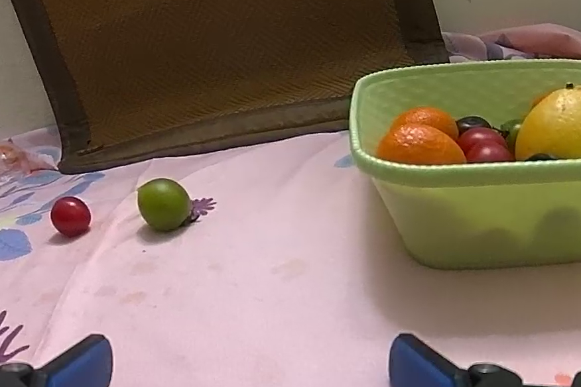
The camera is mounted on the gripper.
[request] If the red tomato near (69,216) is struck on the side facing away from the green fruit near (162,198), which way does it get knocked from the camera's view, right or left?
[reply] right
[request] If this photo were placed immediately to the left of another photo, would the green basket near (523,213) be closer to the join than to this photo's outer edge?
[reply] yes
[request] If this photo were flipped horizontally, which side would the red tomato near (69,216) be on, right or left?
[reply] right
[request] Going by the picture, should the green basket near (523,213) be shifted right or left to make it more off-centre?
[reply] right
